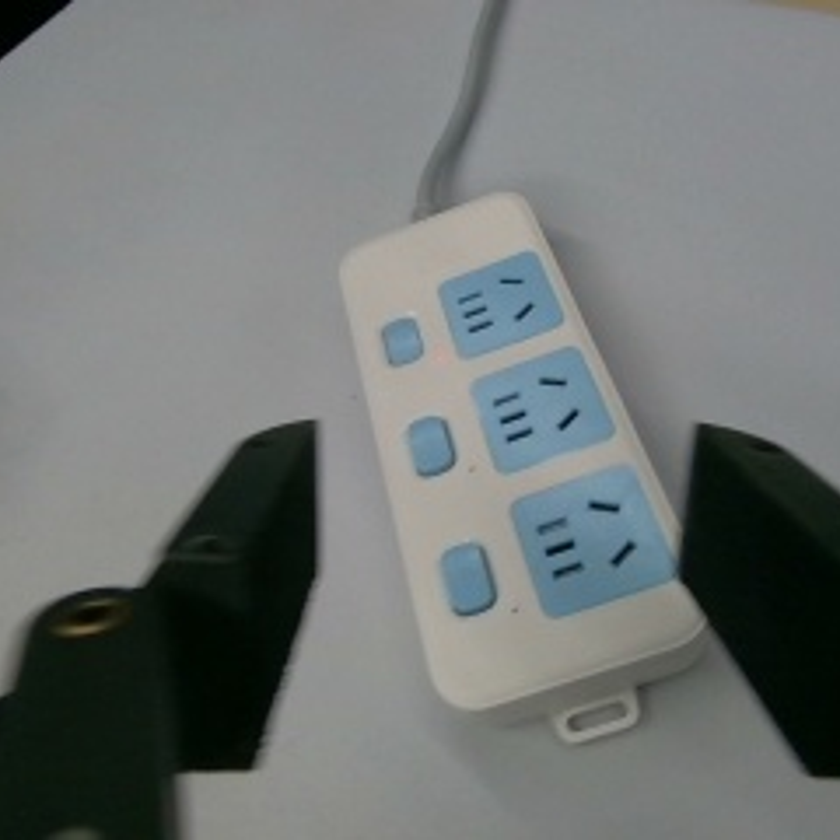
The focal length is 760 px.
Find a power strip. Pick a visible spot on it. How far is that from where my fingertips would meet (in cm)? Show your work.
Where the fingertips would meet: at (486, 464), depth: about 11.2 cm
Power strip: at (537, 530), depth: about 19.8 cm
Forward = object depth - fingertip depth = 19.8 - 11.2 = 8.6 cm
Right of the fingertips: about 2.0 cm
Down from the fingertips: about 2.2 cm
Total distance = sqrt(forward^2 + right^2 + down^2) = sqrt(8.6^2 + 2.0^2 + 2.2^2) = 9.1 cm
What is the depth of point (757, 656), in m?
0.09
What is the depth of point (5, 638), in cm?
26.5
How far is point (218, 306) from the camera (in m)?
0.32
